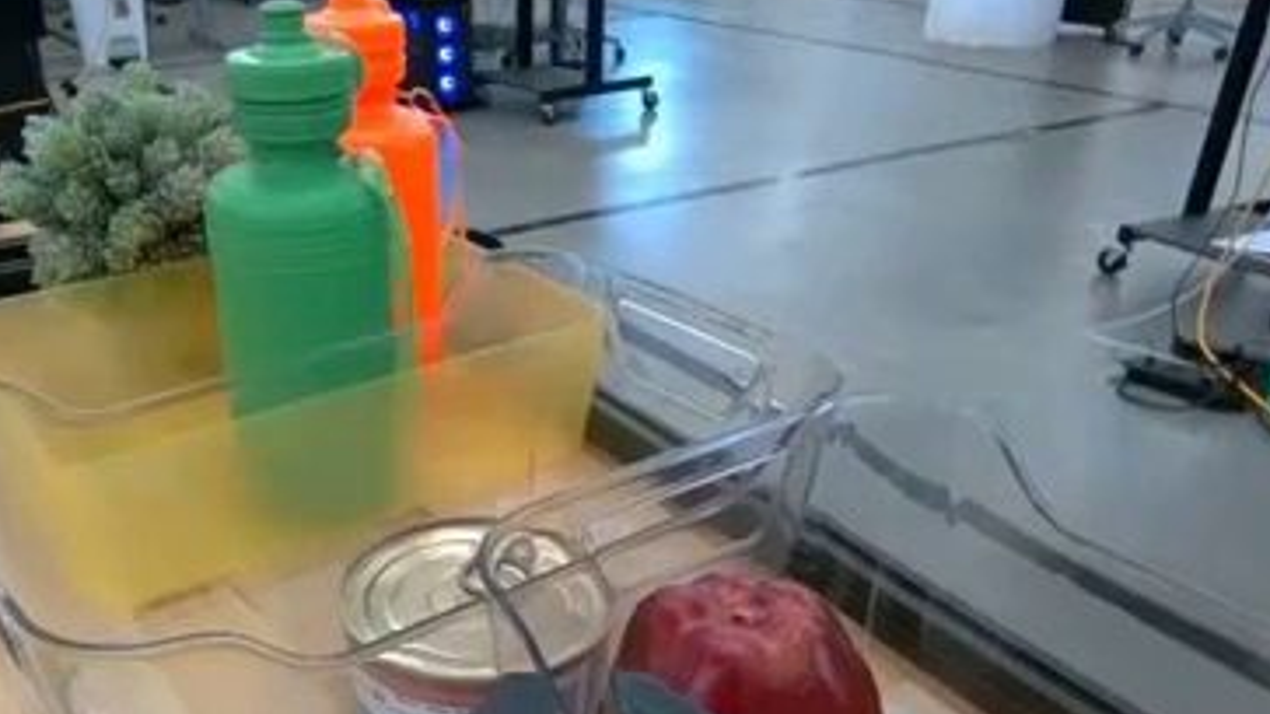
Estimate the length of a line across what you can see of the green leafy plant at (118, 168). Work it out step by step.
Physical size ≈ 9.0 cm
Opposite edges: (81, 96), (166, 260)
Apparent size = sqrt((166 - 81)^2 + (260 - 96)^2) = 185 px
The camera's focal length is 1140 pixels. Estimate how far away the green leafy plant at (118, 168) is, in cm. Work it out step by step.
Depth = focal length * physical size / apparent size = 1140 * 9.0 / 185 = 55.5 cm
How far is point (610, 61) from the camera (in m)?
5.413
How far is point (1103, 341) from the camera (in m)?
2.800
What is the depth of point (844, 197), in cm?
386.1
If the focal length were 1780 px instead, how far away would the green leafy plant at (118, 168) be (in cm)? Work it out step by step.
Depth = focal length * physical size / apparent size = 1780 * 9.0 / 185 = 86.6 cm
